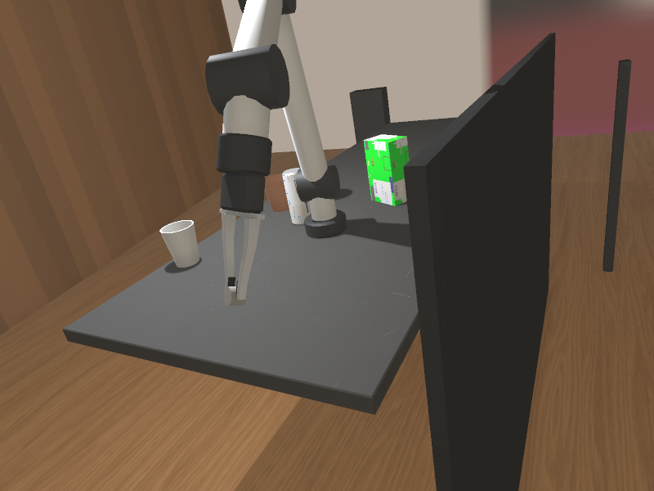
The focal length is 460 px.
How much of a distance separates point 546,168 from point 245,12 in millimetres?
1397

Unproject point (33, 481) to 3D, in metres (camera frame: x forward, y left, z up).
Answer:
(1.686, 1.065, -0.857)

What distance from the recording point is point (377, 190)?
3.955 ft

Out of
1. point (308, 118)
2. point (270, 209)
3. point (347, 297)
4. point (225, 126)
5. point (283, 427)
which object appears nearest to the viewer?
point (225, 126)

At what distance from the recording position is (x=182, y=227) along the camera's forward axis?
1059 millimetres

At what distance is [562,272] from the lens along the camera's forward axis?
238.8 cm

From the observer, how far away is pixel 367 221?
1107 mm

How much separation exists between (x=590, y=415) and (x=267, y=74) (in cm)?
157.6

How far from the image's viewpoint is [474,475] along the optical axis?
0.689 metres

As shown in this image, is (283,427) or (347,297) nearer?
(347,297)

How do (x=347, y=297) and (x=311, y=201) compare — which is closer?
(x=347, y=297)

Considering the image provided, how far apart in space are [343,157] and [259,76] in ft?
3.989

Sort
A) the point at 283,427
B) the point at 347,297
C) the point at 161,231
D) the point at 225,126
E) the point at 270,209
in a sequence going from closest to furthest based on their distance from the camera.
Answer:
the point at 225,126, the point at 347,297, the point at 161,231, the point at 270,209, the point at 283,427

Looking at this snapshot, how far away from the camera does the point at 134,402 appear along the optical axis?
200.3 centimetres

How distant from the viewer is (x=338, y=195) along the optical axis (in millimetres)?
1053

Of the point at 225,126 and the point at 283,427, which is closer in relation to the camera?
the point at 225,126

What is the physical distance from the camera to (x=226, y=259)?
62.7cm

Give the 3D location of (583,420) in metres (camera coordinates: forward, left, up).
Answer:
(1.532, -0.846, -0.576)

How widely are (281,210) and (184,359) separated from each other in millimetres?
628

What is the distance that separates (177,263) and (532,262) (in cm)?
101.4

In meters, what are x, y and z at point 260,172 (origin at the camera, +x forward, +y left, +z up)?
(0.578, 0.083, 0.091)

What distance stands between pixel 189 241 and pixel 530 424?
50.15 inches

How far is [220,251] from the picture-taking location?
3.565 ft
